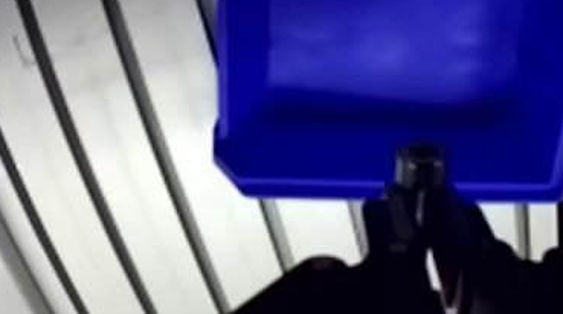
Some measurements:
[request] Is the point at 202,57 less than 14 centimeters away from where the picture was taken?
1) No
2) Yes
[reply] 1
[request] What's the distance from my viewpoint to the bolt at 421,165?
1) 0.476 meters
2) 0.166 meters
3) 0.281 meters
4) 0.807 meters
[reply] 2
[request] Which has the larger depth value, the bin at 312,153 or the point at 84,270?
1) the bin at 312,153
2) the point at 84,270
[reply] 2
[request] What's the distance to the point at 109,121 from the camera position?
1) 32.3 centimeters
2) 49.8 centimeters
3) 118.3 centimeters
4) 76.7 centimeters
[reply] 1
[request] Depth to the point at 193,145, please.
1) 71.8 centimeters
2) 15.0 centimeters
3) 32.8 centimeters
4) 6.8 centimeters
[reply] 3
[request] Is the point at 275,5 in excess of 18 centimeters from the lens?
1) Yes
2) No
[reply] 1
